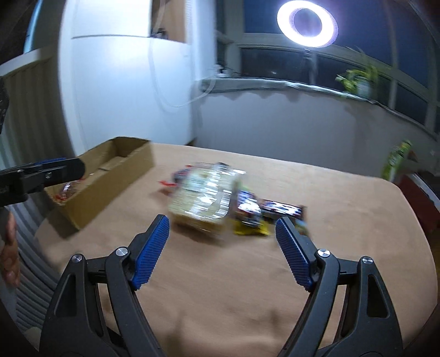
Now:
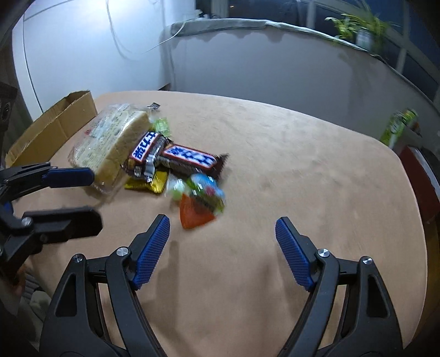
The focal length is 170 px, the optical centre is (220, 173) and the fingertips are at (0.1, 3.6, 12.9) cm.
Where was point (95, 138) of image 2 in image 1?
[200, 193]
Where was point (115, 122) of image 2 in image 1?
[215, 180]
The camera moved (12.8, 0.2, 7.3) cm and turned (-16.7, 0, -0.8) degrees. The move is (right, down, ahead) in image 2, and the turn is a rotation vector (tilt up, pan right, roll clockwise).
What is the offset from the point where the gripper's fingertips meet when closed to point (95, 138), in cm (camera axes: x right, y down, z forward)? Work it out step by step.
Match in image 1: (200, 193)
Lens distortion: too large to triangulate
Depth ~ 16.6 cm
Right of the camera ~ -15.7 cm
Down from the camera ~ -4.4 cm
From the fingertips = (right, down, depth) - fingertips = (-15.7, -4.4, 16.6) - (0.1, 3.6, 12.9) = (-15.8, -8.0, 3.7) cm
If I closed now, would that point be between the fingertips? no
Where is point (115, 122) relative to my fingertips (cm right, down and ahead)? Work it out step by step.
Match in image 1: (215, 180)
Lens distortion: too large to triangulate
Depth ~ 17.4 cm
Right of the camera ~ -13.0 cm
Down from the camera ~ -6.4 cm
From the fingertips = (right, down, depth) - fingertips = (-13.0, -6.4, 17.4) - (0.1, 3.6, 12.9) = (-13.1, -10.0, 4.5) cm
If I closed now, would that point be between the fingertips? no
